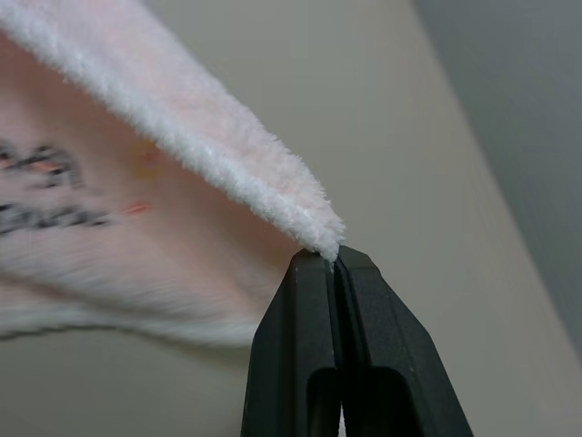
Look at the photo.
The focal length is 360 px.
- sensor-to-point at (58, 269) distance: 10.8 centimeters
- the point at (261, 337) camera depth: 6.6 centimeters
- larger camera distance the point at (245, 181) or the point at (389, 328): The point at (245, 181)
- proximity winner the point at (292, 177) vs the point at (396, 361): The point at (396, 361)
